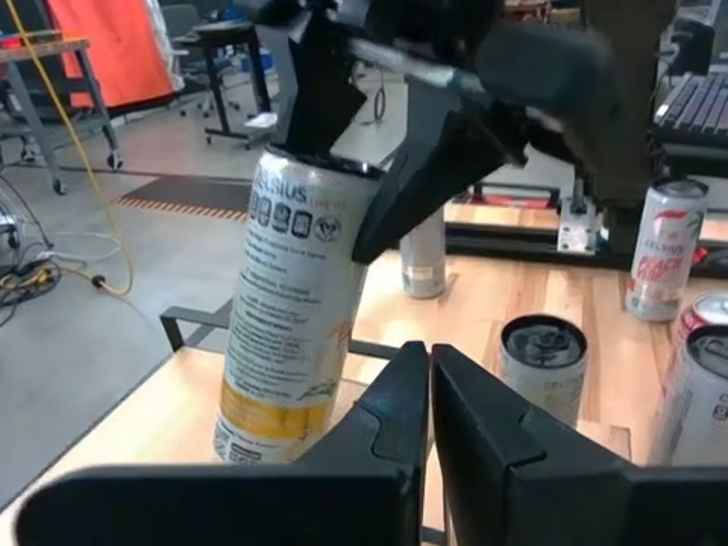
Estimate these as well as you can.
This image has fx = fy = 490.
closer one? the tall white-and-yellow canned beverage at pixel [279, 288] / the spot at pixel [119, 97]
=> tall white-and-yellow canned beverage at pixel [279, 288]
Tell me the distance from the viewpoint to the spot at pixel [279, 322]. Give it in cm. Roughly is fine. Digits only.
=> 21
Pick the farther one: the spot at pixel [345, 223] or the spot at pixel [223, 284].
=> spot at pixel [223, 284]
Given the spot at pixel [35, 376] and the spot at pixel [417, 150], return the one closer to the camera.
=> spot at pixel [417, 150]
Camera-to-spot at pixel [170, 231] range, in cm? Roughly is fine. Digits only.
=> 295
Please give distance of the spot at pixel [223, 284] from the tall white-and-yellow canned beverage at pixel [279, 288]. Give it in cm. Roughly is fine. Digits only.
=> 227
